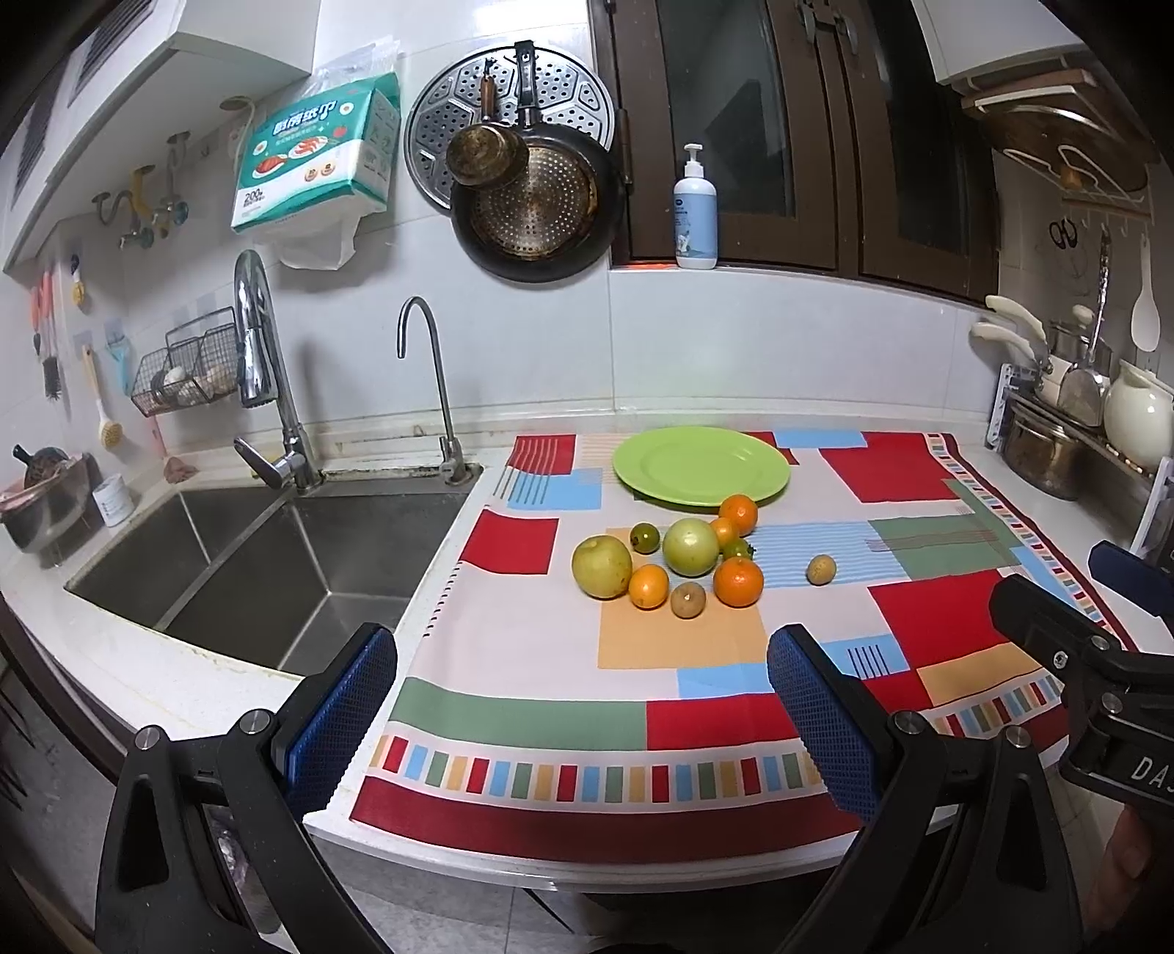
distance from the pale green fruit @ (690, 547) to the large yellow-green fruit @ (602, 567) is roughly 7.6 cm
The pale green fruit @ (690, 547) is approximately 5.1 cm in width.
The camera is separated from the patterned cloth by 32.4 cm.
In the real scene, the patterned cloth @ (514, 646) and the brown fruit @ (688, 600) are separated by 13.6 cm, point to point.
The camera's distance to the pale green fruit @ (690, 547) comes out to 36.3 cm.
